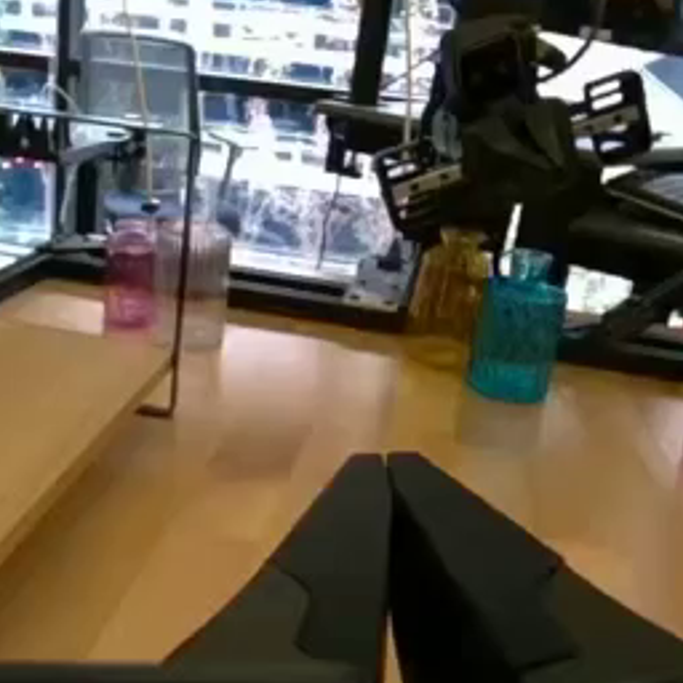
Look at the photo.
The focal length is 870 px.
**How wide is the blue vase located at (518, 332), so I know how far to open the claw?
A: 0.058 meters
B: 0.012 meters
C: 0.005 meters
D: 0.026 meters**
A

**Estimate the actual length of the blue vase located at (518, 332).
A: 0.113 meters
B: 0.055 meters**
A

**Depth estimate for the blue vase located at (518, 332), please.
A: 2.825 meters
B: 0.628 meters
C: 5.991 meters
D: 1.332 meters**
B

